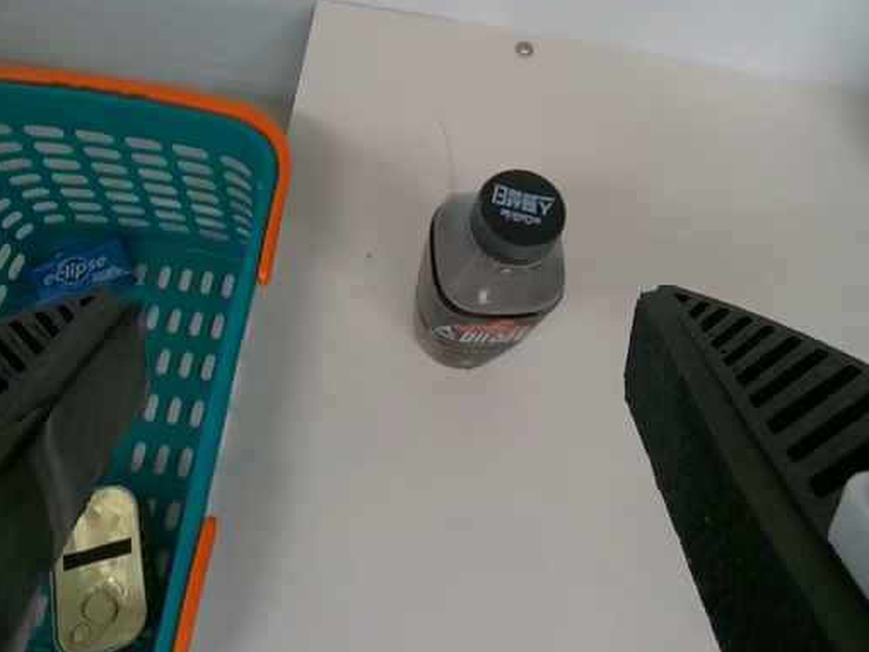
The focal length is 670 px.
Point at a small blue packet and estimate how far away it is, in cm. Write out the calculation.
Location: (99, 265)
Opposite edges: (32, 279), (127, 261)
Size in pixels = √((127 − 32)² + (279 − 261)²) = 97 px
True size ≈ 7.4 cm
Distance from the camera = focal length × true size / size in pixels = 670 × 7.4 / 97 = 51.1 cm
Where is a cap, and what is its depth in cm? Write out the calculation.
Location: (518, 215)
Opposite edges: (497, 259), (539, 175)
Size in pixels = √((539 − 497)² + (259 − 175)²) = 94 px
True size ≈ 4.1 cm
Distance from the camera = focal length × true size / size in pixels = 670 × 4.1 / 94 = 29.2 cm
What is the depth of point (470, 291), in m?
0.309
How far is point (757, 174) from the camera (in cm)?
52.1
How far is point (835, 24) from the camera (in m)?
0.513
